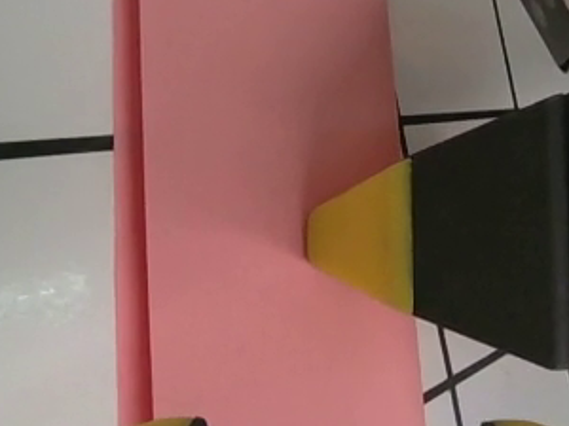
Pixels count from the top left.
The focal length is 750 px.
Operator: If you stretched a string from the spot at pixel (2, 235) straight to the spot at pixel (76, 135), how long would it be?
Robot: 1.2 inches.
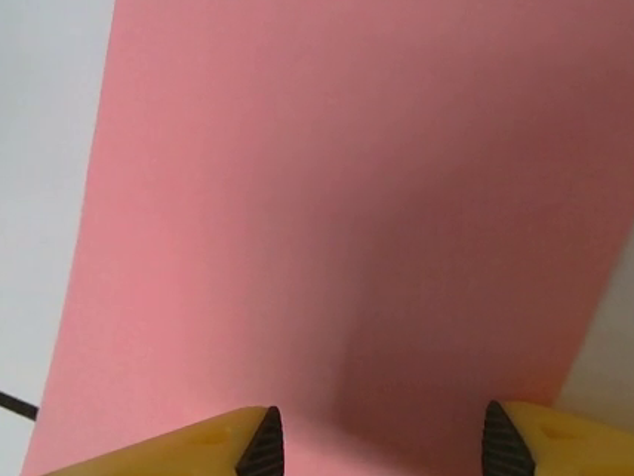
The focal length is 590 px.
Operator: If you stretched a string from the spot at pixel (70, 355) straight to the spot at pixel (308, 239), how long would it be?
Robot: 2.5 inches.
